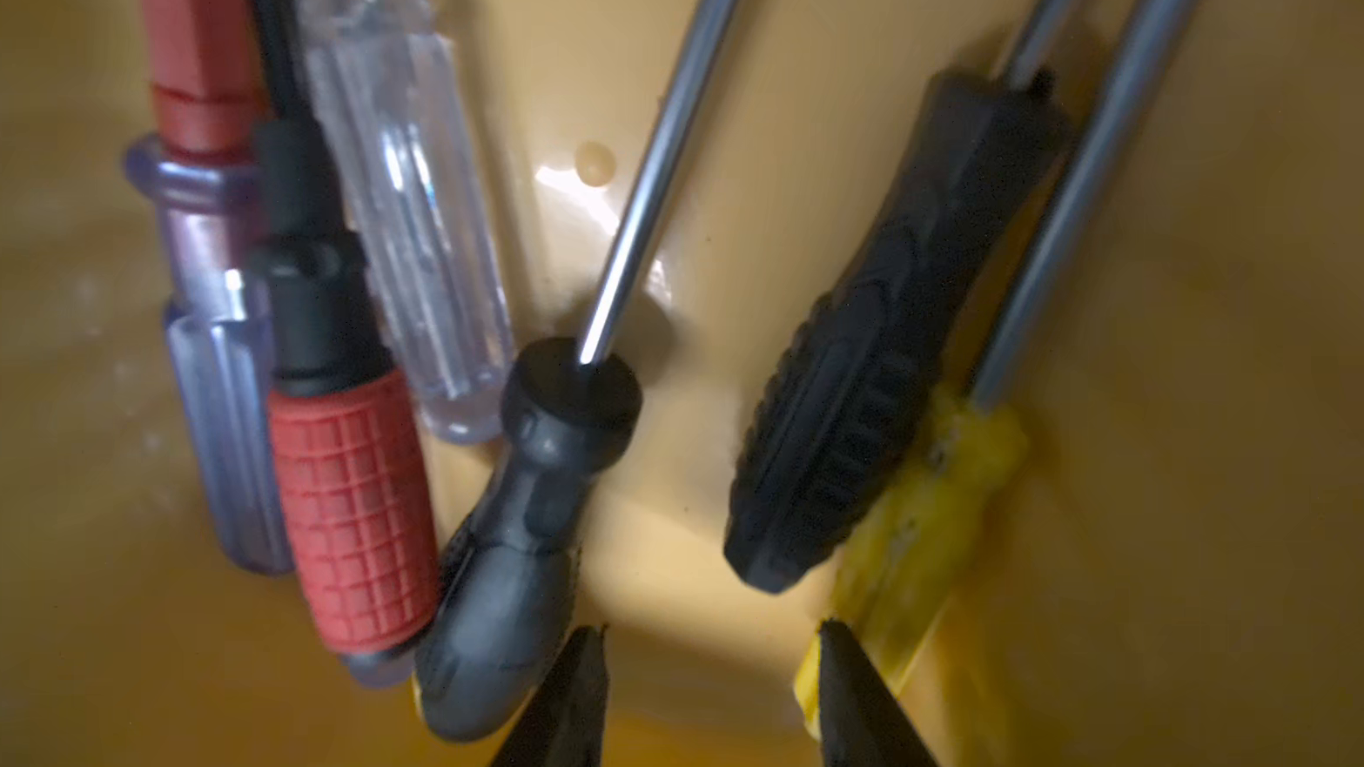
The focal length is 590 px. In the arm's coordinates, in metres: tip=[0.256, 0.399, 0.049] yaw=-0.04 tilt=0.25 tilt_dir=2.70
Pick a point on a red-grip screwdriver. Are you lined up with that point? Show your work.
Red-grip screwdriver: at (341, 415)
Going straight down, the gripper lands at: (733, 553)
Offset right in the picture ~ -0.052 m
Offset up in the picture ~ 0.043 m
Picture right, in the arm's axes = (cos(yaw), sin(yaw)) = (cos(-0.04), sin(-0.04)) = (0.999, -0.040)
Picture up, in the arm's axes = (-sin(yaw), cos(yaw)) = (0.040, 0.999)
Move = offset right * picture right + offset up * picture up = -0.052 * (0.999, -0.040) + 0.043 * (0.040, 0.999) = (-0.050, 0.045) m
New position = tip + move = (0.256, 0.399) + (-0.050, 0.045) = (0.206, 0.444) m
Distance to move = sqrt((-0.050)**2 + 0.045**2) = 0.067 m
Lined up (within 0.02 m)? 0.067 >= 0.02, so no
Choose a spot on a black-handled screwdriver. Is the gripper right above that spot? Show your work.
Black-handled screwdriver: at (840, 412)
Going straight down, the gripper lands at: (733, 553)
Offset right in the picture ~ 0.018 m
Offset up in the picture ~ 0.044 m
Picture right, in the arm's axes = (cos(yaw), sin(yaw)) = (cos(-0.04), sin(-0.04)) = (0.999, -0.040)
Picture up, in the arm's axes = (-sin(yaw), cos(yaw)) = (0.040, 0.999)
Move = offset right * picture right + offset up * picture up = 0.018 * (0.999, -0.040) + 0.044 * (0.040, 0.999) = (0.020, 0.043) m
New position = tip + move = (0.256, 0.399) + (0.020, 0.043) = (0.276, 0.442) m
Distance to move = sqrt(0.020**2 + 0.043**2) = 0.047 m
Lined up (within 0.02 m)? 0.047 >= 0.02, so no
